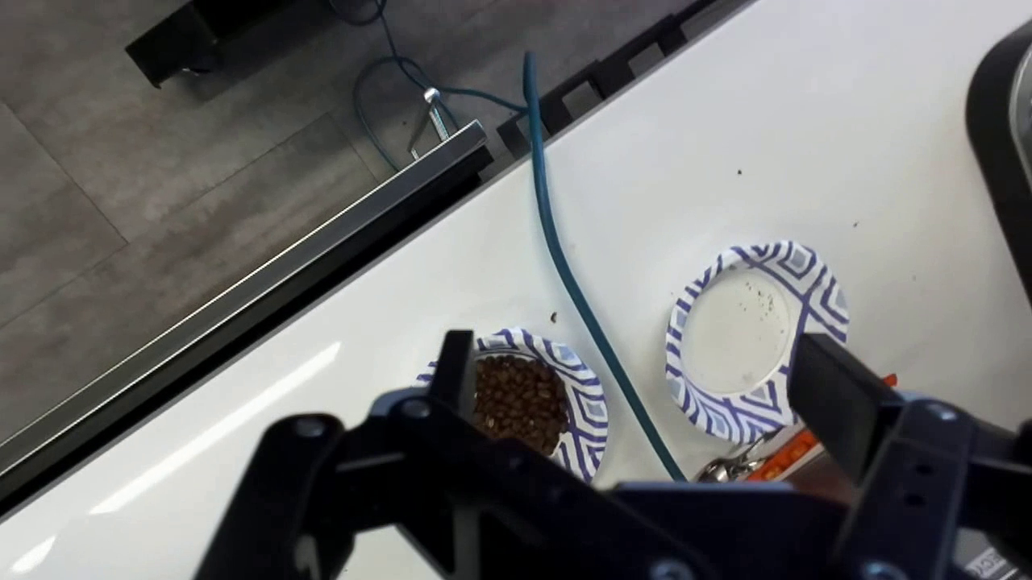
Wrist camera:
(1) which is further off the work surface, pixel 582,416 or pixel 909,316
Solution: Pixel 582,416
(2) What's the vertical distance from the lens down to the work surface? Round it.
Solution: 0.41 metres
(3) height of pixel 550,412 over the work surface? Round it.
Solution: 0.02 metres
